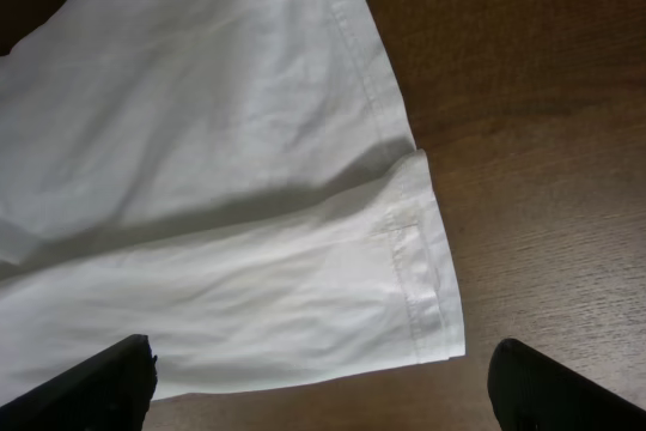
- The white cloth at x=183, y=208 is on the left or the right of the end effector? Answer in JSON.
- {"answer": "left"}
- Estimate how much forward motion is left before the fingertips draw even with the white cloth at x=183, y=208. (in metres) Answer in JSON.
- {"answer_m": 0.177}
